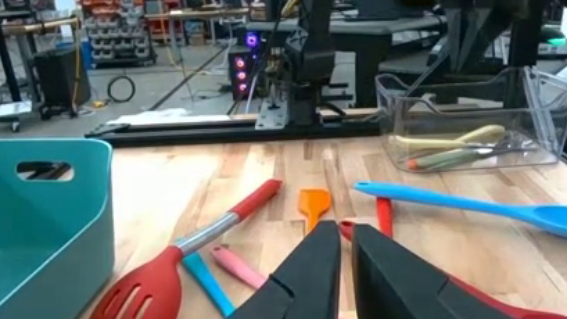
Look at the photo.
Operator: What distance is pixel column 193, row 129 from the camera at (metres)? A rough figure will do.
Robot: 0.81m
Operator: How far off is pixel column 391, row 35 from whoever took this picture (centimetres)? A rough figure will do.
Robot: 108cm
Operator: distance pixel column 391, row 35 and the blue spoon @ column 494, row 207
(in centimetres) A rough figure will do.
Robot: 69cm
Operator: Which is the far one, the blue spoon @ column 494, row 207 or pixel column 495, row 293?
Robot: the blue spoon @ column 494, row 207
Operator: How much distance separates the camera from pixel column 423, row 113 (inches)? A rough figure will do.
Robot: 24in
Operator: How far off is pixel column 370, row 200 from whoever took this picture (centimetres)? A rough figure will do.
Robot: 56cm
